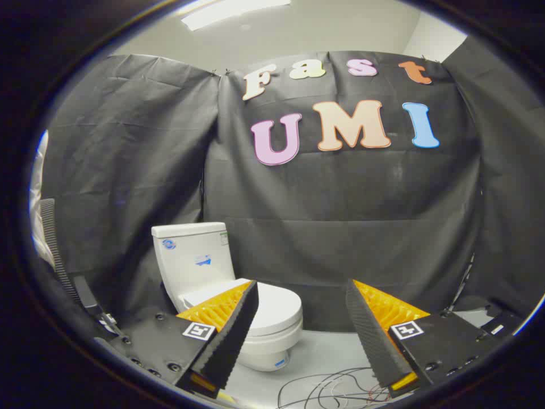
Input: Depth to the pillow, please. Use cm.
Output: The camera can't see the pillow from here.
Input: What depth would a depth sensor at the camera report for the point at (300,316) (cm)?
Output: Estimated at 48.7cm.
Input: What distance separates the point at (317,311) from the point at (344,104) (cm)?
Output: Just about 127.1cm.
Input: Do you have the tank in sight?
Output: Yes.
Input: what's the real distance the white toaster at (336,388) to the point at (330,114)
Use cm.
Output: I can't see the white toaster here.
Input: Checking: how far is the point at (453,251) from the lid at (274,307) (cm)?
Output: About 88.8cm apart.
